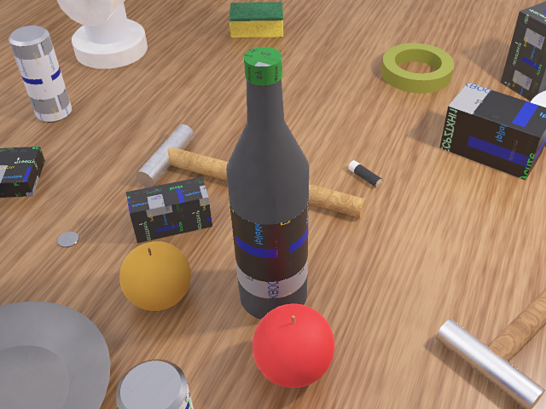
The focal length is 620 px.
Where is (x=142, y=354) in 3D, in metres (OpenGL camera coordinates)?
(-0.135, -0.155, -0.646)

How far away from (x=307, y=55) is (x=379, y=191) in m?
0.355

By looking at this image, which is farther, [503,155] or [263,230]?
[503,155]

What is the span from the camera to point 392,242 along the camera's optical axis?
0.747 m

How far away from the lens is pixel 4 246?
76.0 cm

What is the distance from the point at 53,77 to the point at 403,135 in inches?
20.01

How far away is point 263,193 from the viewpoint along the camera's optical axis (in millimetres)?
540

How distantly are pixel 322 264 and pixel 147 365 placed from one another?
293 millimetres

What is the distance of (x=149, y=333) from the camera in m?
0.663

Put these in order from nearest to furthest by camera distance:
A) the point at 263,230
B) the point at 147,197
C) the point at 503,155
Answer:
1. the point at 263,230
2. the point at 147,197
3. the point at 503,155

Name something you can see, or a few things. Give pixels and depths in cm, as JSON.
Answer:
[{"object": "battery", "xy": [365, 174], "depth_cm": 81.9}, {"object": "sponge", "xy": [256, 20], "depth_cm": 108.5}]

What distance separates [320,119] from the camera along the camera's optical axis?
3.049 ft

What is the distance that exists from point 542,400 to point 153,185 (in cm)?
52.5

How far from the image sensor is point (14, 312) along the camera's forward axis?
0.666 meters

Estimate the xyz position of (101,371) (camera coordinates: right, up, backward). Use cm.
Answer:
(-16.7, -16.3, -61.1)

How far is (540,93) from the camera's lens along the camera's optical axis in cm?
93.2

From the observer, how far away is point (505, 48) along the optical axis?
1067 mm

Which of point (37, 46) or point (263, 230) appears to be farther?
point (37, 46)
